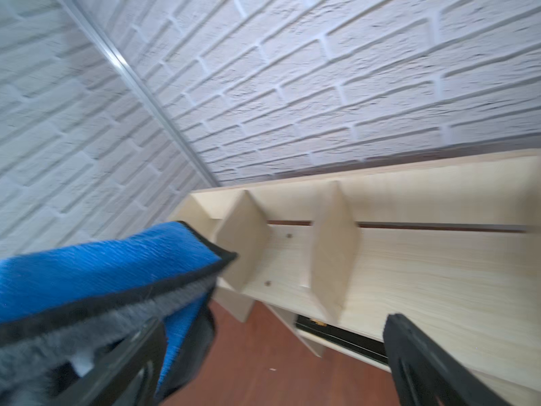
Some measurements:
[request] how far away is pixel <376, 33> from the camera in this shot
Measure in centimetres. Just the number.
[reply] 38.6
[request] Tell me the distance between the shelf at <438, 273> and pixel <433, 81>. Measure in centimetres. Just the number.
[reply] 31.9
[request] Estimate the camera's range to pixel <443, 177>. Measure in centimetres. Just the number.
[reply] 23.4
[request] how far away is the shelf at <438, 273> from the camera in this shot
Measure in centimetres. Just the number.
[reply] 27.7
[request] Please tell me the depth of pixel <493, 334> as seen from the camera. Measure in centimetres. Just the number.
[reply] 21.7
[request] Camera-to-pixel <433, 81> range, in centimetres? Just the number.
[reply] 39.3
[request] Which object, pixel <429, 385> or pixel <114, 218>, has more distance to the camera?
[reply] pixel <114, 218>
[request] At what distance from the camera does pixel <276, 208> appear, in centimetres? Just the number.
[reply] 42.0
